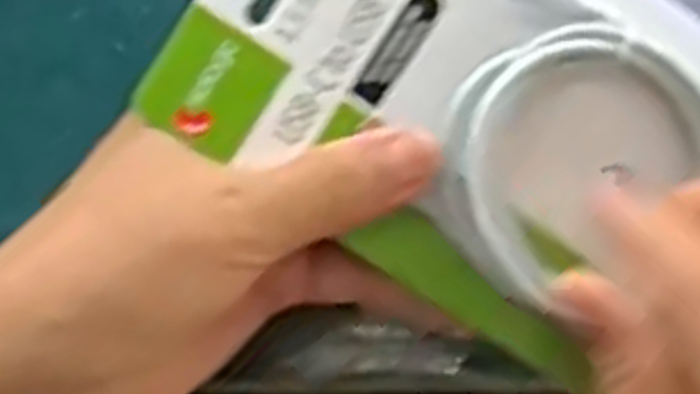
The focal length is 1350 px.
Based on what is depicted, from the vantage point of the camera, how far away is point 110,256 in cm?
32.8

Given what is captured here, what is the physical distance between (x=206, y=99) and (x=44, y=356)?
0.07m

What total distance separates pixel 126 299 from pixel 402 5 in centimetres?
10.2

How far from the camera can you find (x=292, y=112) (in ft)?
1.15

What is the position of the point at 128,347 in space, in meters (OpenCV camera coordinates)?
(-0.054, 0.036, 0.334)

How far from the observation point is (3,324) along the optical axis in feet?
1.07

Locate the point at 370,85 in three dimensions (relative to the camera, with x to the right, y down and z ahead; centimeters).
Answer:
(0.5, -2.9, 35.2)

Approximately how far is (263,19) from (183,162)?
0.04 meters

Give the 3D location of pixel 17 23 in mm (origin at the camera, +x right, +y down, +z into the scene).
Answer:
(-105, -55, 431)

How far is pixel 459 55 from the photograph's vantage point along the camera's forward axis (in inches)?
13.86

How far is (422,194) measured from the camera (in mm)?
345

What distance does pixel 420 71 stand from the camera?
0.35 m

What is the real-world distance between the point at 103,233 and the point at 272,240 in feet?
0.13

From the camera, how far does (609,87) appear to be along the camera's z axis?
343 mm

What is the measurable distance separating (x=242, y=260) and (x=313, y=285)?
4.2 cm

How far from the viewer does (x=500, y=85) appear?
13.34 inches

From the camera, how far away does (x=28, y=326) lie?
12.84 inches

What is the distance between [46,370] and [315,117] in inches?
3.61
